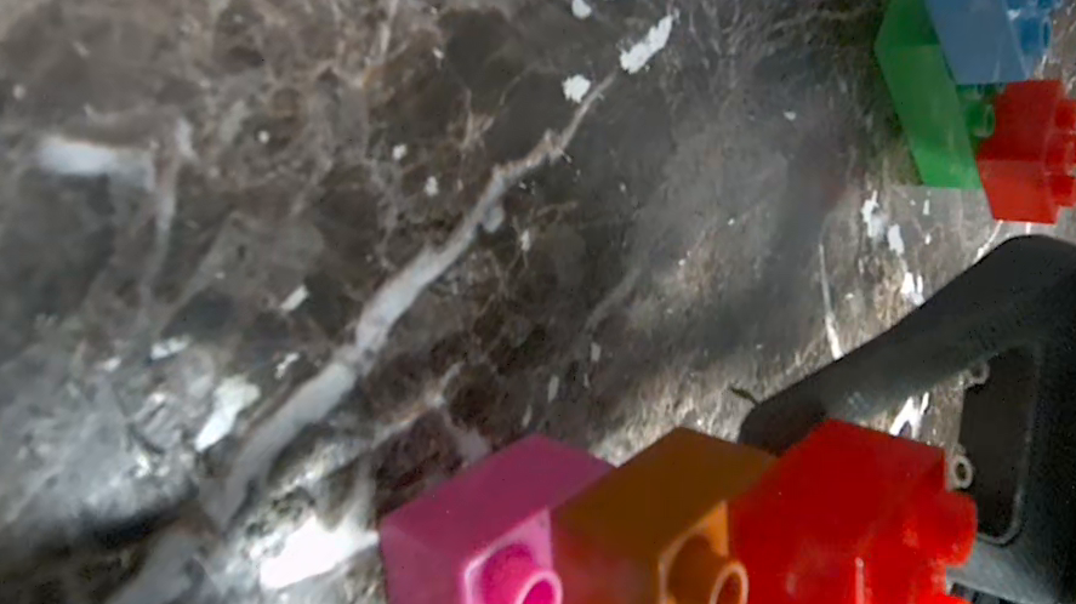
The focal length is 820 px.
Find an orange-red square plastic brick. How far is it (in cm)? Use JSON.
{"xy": [841, 557], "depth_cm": 10.0}
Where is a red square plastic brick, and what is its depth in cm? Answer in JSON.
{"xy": [1031, 147], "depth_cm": 25.2}
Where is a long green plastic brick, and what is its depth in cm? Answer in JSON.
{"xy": [922, 91], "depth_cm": 24.5}
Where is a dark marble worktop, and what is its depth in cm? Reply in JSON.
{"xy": [70, 142], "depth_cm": 8.5}
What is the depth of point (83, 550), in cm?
8.9
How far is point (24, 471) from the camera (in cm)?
8.4
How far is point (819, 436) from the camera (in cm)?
12.4
